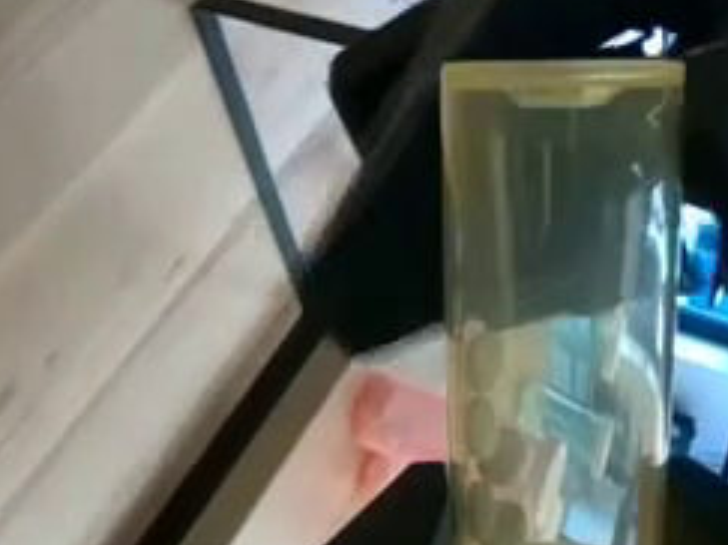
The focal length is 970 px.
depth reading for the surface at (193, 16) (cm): 40
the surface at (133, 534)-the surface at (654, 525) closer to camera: surface at (654, 525)
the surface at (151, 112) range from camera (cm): 40
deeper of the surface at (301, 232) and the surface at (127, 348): surface at (301, 232)
